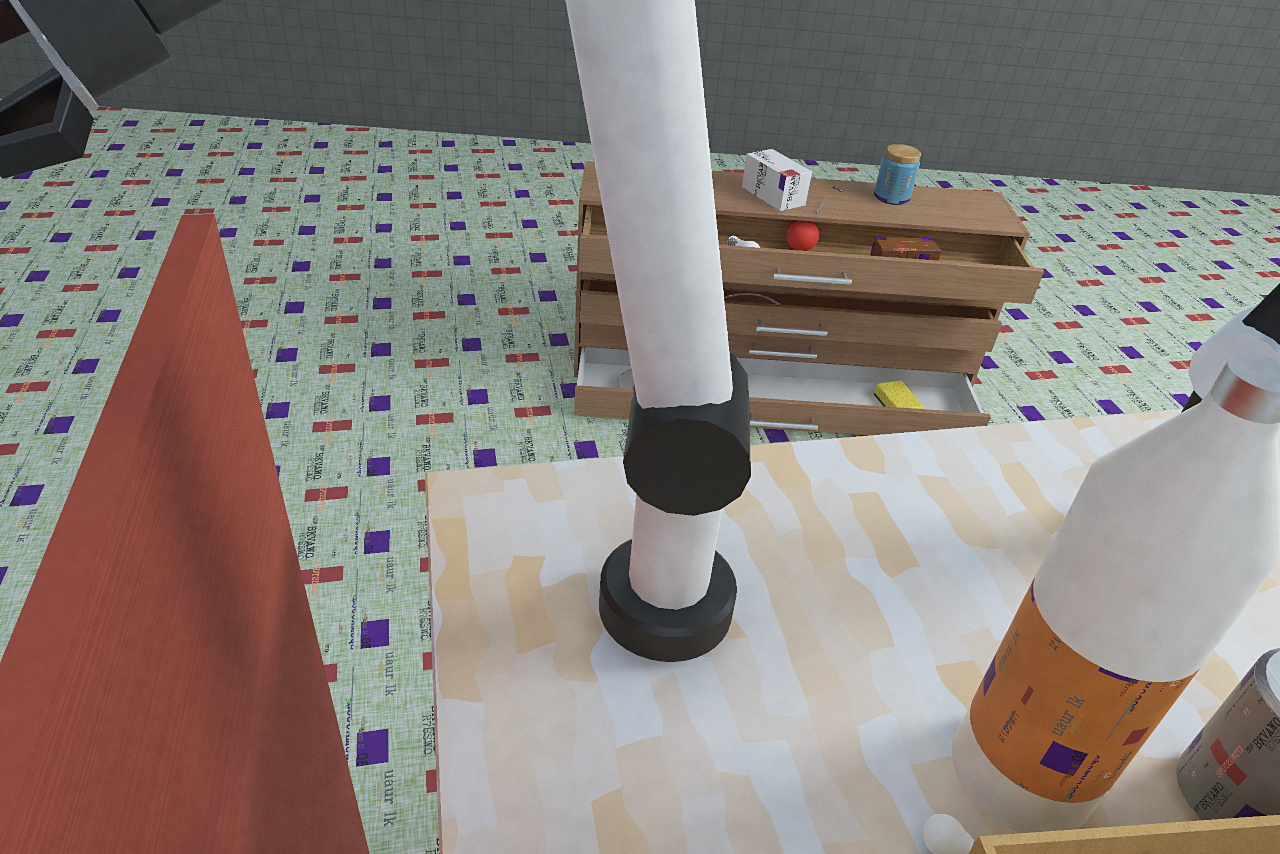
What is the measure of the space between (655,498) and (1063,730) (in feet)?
0.836

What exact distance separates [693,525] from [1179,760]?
0.351 meters

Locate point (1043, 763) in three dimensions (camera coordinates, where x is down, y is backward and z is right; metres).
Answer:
(0.188, -0.502, 0.226)

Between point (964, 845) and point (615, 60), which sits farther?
point (964, 845)

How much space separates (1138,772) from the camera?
0.580m

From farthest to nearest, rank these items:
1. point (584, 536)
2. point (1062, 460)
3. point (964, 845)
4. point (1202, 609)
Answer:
point (1062, 460) > point (584, 536) > point (964, 845) > point (1202, 609)

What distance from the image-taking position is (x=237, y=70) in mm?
3016

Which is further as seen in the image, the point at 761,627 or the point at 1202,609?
the point at 761,627

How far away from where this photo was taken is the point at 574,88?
9.940 ft

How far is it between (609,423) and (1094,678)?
1.504 m

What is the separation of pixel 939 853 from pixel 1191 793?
0.176 metres

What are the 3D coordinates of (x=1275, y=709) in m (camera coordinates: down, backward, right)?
(0.156, -0.495, 0.350)

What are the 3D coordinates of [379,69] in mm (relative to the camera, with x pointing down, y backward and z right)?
(-1196, -3004, -871)

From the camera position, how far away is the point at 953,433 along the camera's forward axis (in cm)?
84.9

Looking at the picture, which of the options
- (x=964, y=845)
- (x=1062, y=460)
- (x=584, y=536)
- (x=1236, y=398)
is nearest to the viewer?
(x=1236, y=398)

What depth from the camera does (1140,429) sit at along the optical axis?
0.875 meters

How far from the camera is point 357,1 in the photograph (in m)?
2.874

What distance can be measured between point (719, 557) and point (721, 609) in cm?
4.9

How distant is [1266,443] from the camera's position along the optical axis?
1.267ft

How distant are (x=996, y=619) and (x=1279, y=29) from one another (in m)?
3.157

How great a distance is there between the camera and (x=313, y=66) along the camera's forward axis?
300.3 centimetres

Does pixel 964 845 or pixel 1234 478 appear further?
pixel 964 845

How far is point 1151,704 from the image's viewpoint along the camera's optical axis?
1.498 ft
